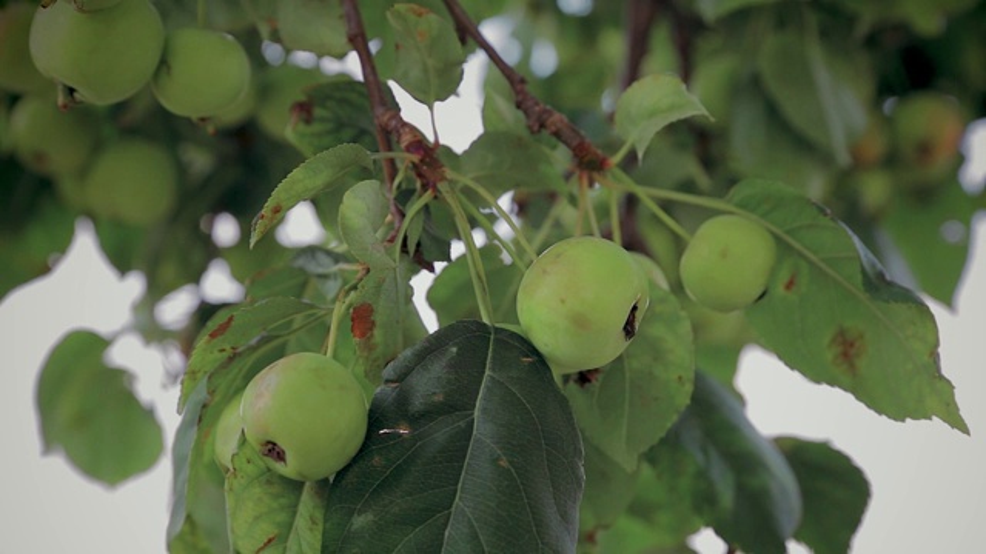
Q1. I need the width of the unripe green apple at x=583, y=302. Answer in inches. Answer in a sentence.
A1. The real-world width of the unripe green apple at x=583, y=302 is close to 1.2 in.

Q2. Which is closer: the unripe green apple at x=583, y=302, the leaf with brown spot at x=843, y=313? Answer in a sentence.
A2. In this photo, of the unripe green apple at x=583, y=302 and the leaf with brown spot at x=843, y=313, the one closer to the camera is the unripe green apple.

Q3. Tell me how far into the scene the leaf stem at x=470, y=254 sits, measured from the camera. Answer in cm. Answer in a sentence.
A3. The distance between the lens and the leaf stem at x=470, y=254 is 46.1 cm.

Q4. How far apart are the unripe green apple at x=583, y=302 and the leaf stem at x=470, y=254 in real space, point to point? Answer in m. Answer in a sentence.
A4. The straight-line distance between the unripe green apple at x=583, y=302 and the leaf stem at x=470, y=254 is 0.051 m.

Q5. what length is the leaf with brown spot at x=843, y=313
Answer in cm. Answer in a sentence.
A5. The estimate for the length of the leaf with brown spot at x=843, y=313 is 9.3 cm.

